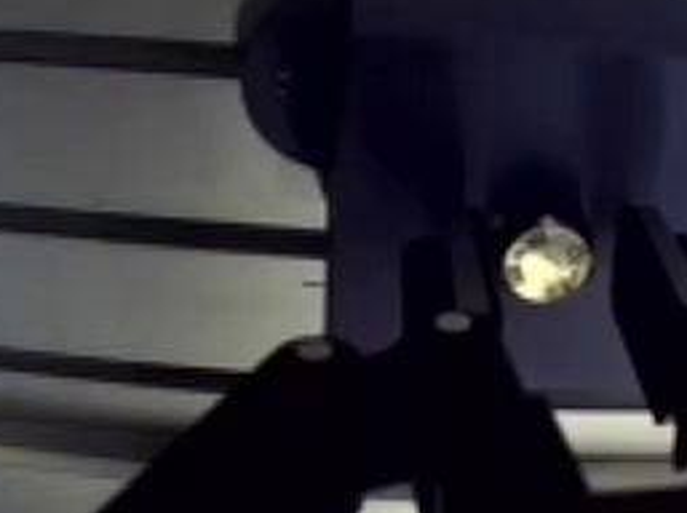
Input: Estimate, in the real 3D scene, the distance from the dark blue block at column 554, row 81 to the shiny metal bolt at column 549, row 260. Round it.
Output: Approx. 3 cm
Input: Tell me how far into the scene the shiny metal bolt at column 549, row 260 sits, measured from the camera. Round it.
Output: Approx. 18 cm
